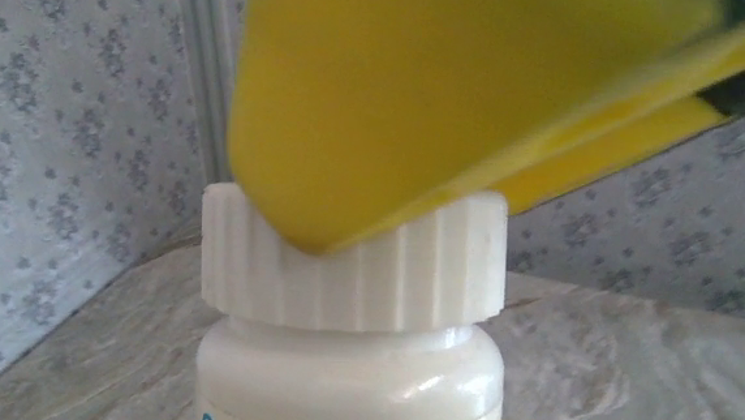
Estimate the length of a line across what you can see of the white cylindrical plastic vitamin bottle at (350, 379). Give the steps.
Real span ≈ 4.1 cm
Opposite edges: (199, 376), (502, 383)
Span in the image = √((502 − 199)² + (383 − 376)²) = 303 px
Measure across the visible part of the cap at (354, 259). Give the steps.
Real span ≈ 4.0 cm
Opposite edges: (202, 254), (504, 264)
Span in the image = √((504 − 202)² + (264 − 254)²) = 302 px
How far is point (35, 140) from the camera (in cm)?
45.6
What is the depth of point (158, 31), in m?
0.58
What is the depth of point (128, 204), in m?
0.58
